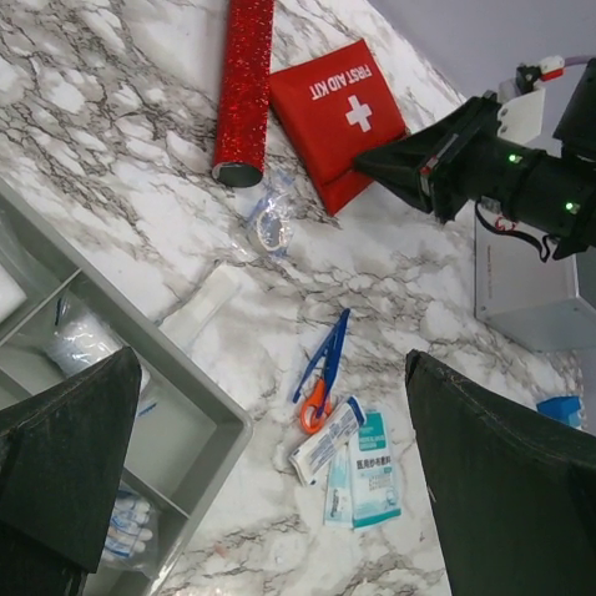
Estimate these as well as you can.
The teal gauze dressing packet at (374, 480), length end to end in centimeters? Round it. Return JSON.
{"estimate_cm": 10}

